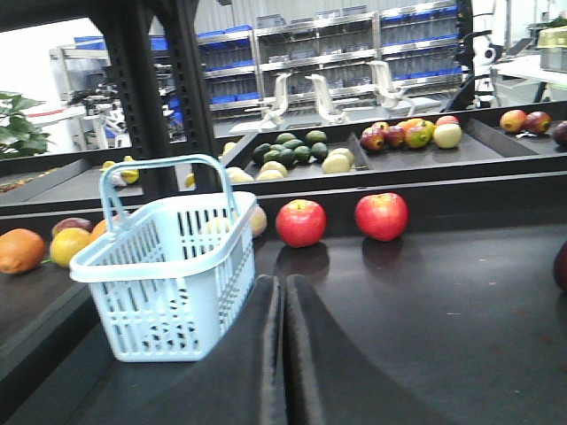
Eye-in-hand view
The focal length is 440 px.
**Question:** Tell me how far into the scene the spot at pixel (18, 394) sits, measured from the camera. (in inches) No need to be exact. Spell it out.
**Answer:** Twenty inches.

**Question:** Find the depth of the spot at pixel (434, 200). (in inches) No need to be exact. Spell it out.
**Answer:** Thirty-six inches.

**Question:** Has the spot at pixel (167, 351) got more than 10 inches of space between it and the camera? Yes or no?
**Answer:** Yes.

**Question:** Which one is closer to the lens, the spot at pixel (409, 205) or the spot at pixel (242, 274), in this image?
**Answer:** The spot at pixel (242, 274).

